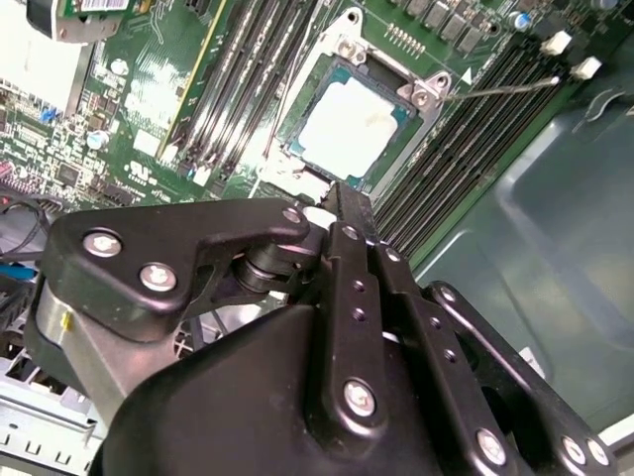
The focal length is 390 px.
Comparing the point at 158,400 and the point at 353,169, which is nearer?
the point at 158,400

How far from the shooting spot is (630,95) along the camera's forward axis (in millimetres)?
176

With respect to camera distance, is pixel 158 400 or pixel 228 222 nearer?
pixel 158 400

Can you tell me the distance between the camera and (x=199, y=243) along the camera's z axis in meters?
0.088

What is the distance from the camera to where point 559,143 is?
20.9 cm

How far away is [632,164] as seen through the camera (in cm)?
16.3

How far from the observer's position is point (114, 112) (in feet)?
0.725

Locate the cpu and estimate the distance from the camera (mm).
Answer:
[355,128], 212 mm

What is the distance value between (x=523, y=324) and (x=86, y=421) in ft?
0.828

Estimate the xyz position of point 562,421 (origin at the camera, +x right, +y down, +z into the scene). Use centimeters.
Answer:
(5.7, 4.3, 9.0)

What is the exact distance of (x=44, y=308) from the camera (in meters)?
0.075

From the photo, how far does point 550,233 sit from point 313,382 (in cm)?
16.1

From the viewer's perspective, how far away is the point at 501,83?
8.04 inches

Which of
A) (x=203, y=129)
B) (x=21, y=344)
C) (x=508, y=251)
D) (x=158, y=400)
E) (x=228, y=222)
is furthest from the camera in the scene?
(x=21, y=344)

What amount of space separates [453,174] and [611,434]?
5.90 inches

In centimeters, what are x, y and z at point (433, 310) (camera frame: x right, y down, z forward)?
(3.1, 2.0, 10.3)

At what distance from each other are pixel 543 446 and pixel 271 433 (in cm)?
6.2

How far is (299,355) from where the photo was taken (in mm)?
78
